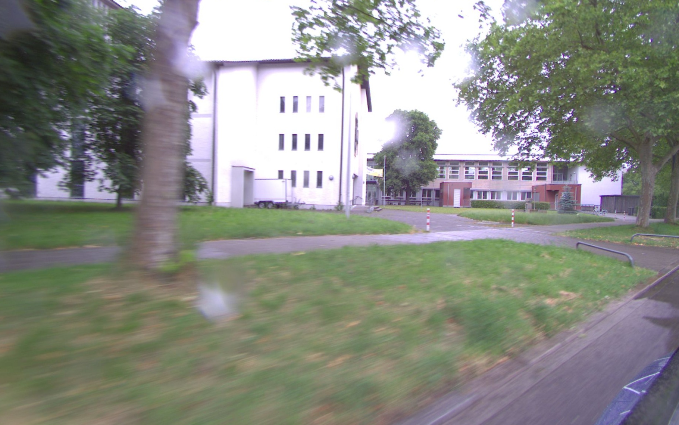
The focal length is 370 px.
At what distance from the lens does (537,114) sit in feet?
63.9

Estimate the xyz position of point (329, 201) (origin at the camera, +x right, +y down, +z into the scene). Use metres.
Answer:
(-0.84, -0.88, 30.27)

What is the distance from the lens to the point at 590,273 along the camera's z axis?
714cm

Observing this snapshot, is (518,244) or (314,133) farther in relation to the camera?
(314,133)

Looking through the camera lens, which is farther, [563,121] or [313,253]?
[563,121]

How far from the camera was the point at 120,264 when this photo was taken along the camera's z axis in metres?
4.44

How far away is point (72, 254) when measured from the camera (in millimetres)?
6519

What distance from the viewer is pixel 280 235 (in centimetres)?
1055

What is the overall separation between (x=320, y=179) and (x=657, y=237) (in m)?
21.4

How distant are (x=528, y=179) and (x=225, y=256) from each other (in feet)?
218

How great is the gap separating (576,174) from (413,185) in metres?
30.6

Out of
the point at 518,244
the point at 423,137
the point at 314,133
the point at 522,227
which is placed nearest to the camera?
the point at 518,244

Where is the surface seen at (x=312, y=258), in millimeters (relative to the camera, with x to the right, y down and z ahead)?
(-496, 824, 6856)

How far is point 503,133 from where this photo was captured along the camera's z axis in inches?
1020

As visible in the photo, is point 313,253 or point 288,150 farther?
point 288,150

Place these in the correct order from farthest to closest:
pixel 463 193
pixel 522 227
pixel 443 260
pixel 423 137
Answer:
pixel 463 193 → pixel 423 137 → pixel 522 227 → pixel 443 260

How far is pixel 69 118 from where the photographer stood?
11298 millimetres

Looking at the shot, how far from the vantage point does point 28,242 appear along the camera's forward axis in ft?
23.5

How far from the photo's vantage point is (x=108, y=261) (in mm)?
4818

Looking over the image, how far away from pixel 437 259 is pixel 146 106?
5673 millimetres

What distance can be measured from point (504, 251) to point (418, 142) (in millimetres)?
46882

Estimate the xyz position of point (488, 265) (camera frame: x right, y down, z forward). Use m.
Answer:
(2.88, 0.99, 7.22)

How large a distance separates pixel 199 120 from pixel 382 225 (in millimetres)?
17353
